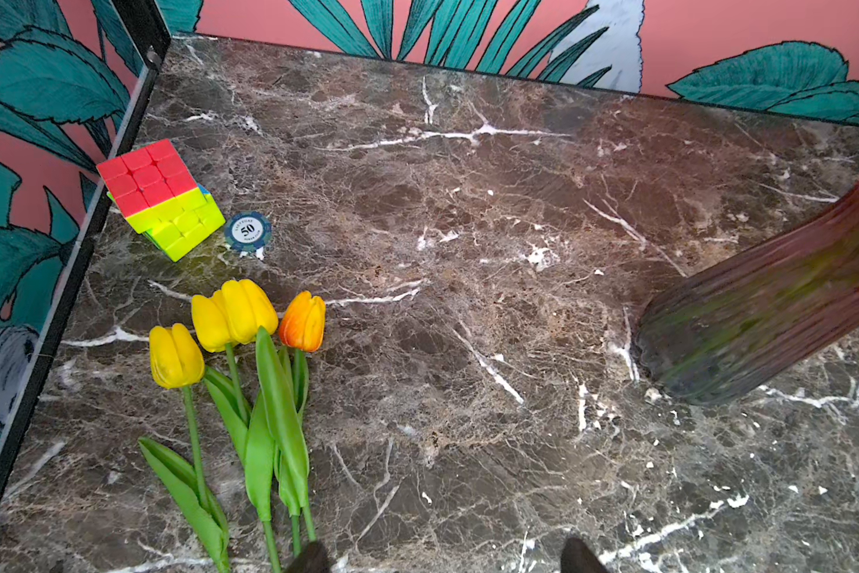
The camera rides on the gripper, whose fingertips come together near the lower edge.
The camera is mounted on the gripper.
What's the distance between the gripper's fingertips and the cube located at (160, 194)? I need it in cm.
33.2 centimetres

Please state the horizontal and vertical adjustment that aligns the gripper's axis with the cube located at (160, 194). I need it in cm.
21.4 centimetres to the left, then 4.5 centimetres up

